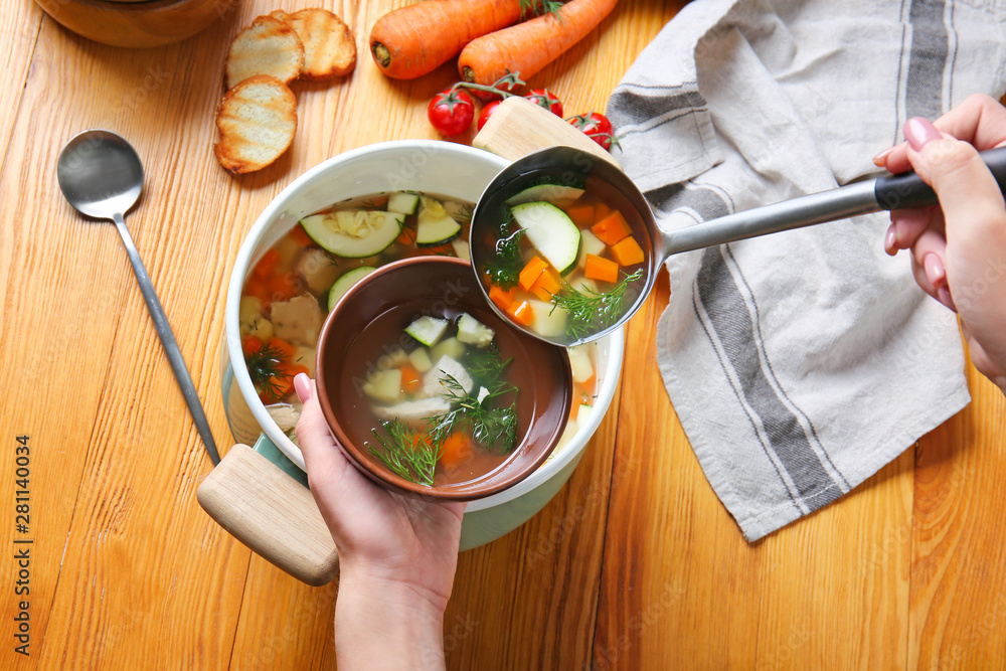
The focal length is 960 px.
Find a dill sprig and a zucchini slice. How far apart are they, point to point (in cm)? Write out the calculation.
Dill sprig: pixel (482, 411), depth ≈ 42.1 cm
Zucchini slice: pixel (354, 231), depth ≈ 47.9 cm
Difference in the image plane ≈ 10.7 cm
Depth difference = 47.9 - 42.1 = 5.8 cm
Distance = sqrt(difference in the image plane^2 + depth difference^2) = sqrt(10.7^2 + 5.8^2) = 12.2 cm
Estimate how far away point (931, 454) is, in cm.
54.5
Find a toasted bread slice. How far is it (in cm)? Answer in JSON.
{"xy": [255, 124], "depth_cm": 52.4}
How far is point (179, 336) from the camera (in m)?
0.514
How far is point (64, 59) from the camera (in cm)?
53.0
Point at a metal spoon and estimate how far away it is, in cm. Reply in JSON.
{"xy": [114, 196], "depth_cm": 51.5}
